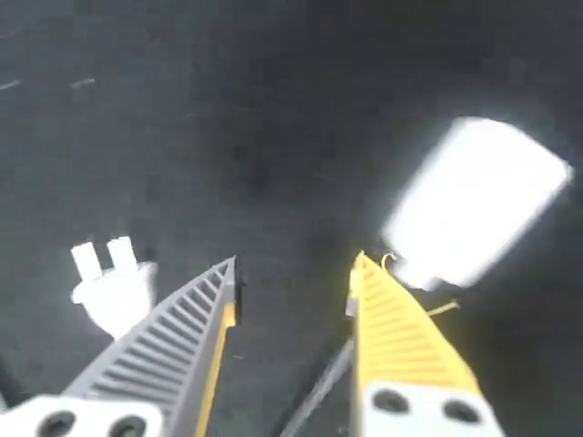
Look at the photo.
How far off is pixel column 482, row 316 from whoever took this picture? 16.0 centimeters.
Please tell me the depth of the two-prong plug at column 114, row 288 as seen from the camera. 15.9 centimeters.
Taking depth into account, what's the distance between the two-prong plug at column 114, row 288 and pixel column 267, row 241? 6.1 centimeters.
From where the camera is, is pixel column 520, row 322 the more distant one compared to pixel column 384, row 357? Yes.
